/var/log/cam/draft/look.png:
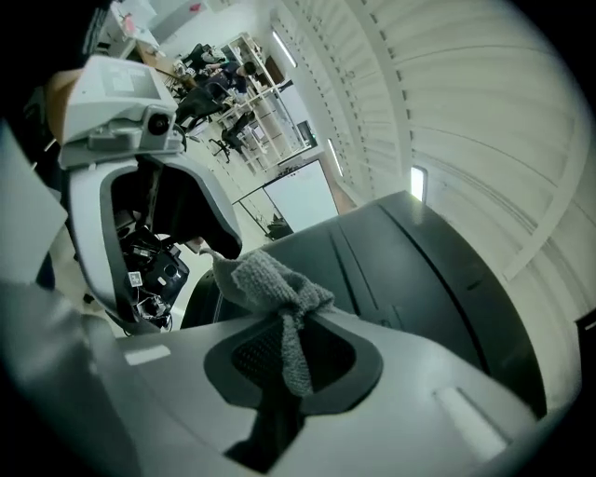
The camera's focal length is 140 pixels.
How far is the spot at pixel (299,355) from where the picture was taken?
around 9.0 cm

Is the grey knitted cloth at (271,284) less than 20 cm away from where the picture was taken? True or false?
true

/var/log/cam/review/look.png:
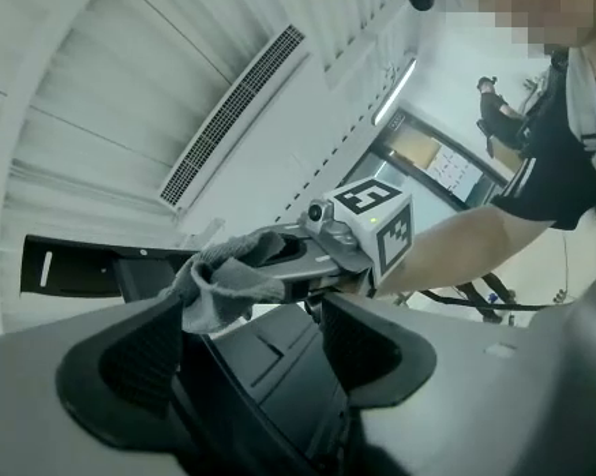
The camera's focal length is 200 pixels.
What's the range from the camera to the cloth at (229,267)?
around 13.1 cm

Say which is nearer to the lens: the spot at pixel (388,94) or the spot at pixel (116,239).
the spot at pixel (116,239)

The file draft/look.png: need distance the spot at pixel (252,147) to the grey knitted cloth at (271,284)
around 482.8 cm

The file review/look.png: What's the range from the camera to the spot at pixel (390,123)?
around 337.7 cm

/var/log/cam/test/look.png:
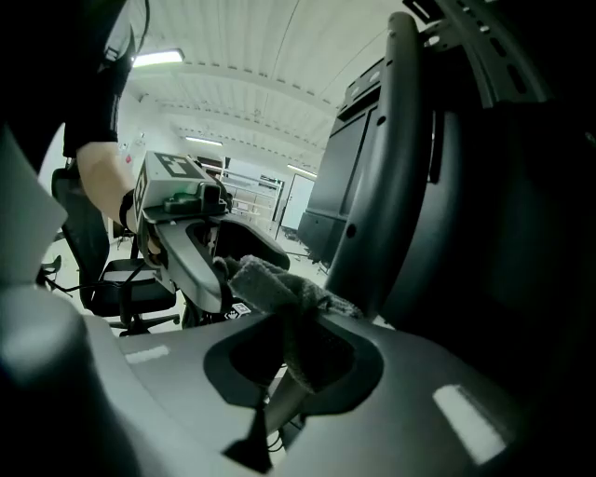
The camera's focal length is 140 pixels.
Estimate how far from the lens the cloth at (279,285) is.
around 9.6 cm

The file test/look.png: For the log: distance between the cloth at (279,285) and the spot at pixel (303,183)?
around 236.3 cm

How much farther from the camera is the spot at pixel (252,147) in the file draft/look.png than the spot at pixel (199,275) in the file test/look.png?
368.2 cm

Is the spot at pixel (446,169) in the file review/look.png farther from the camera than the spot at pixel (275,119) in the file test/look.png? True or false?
true

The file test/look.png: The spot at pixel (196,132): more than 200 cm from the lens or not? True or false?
true

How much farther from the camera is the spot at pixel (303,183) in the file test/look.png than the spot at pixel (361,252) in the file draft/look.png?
200.4 cm

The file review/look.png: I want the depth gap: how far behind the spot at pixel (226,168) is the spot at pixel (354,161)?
around 229.8 cm

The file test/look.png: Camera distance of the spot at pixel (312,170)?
around 466.6 cm

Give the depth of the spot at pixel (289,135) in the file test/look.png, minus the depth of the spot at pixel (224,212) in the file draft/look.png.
296.9 cm

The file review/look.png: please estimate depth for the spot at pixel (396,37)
around 203.5 cm

